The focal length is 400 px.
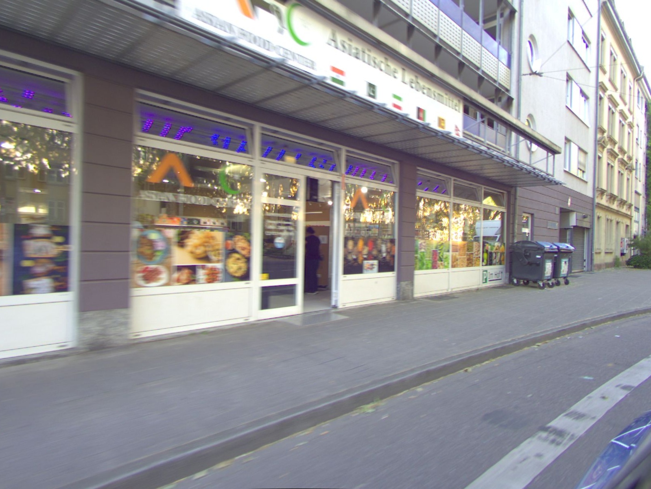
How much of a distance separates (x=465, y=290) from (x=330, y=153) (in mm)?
5627

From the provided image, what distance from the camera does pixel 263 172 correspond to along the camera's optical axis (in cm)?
620

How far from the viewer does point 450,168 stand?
10449mm

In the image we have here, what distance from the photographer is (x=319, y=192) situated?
10.1m

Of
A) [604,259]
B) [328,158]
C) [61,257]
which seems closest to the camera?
[61,257]

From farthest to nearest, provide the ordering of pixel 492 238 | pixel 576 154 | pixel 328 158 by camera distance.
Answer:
pixel 576 154 → pixel 492 238 → pixel 328 158

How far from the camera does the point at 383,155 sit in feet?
27.8

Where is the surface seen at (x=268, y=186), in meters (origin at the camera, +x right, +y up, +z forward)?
(-2.04, 2.01, 14.34)

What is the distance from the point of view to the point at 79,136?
14.1 ft

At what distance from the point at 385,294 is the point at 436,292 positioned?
2143mm

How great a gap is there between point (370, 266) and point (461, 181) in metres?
4.84

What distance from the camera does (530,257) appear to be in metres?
12.9

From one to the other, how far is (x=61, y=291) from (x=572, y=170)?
20.6m

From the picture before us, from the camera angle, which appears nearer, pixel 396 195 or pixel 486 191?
pixel 396 195

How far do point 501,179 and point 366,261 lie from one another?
677 cm

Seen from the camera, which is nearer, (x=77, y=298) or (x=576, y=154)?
(x=77, y=298)

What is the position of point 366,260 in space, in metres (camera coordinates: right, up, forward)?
(0.82, -0.31, 8.21)

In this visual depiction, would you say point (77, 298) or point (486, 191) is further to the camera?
point (486, 191)

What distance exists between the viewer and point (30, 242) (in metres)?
4.01

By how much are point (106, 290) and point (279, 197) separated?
2950 mm

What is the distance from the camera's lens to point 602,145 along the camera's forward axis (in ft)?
77.9

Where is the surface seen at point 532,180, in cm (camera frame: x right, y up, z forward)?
(631, 189, 1277)

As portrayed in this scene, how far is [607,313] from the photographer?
28.9 feet
